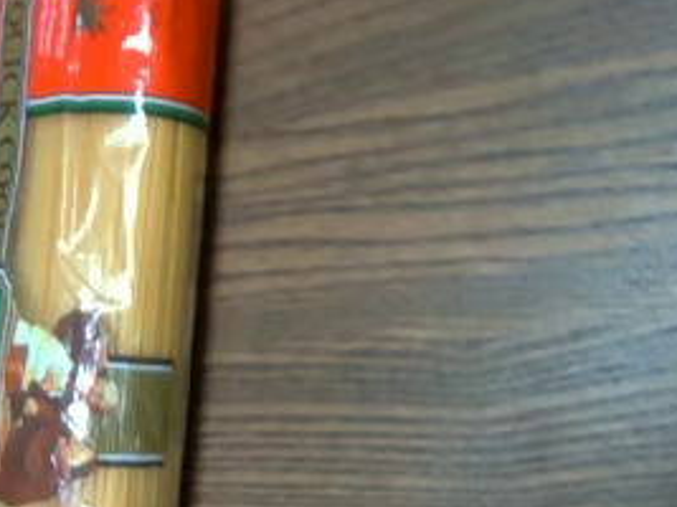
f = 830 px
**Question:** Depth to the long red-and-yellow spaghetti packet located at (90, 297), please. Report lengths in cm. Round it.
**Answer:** 25 cm

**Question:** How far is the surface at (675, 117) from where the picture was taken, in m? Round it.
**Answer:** 0.21 m

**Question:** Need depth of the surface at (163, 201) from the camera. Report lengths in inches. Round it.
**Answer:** 10 in

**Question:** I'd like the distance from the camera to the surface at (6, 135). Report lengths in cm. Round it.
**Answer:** 28 cm

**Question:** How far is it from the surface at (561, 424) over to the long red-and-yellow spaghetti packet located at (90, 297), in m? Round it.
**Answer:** 0.14 m

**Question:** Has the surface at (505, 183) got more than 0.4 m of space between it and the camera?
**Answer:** no

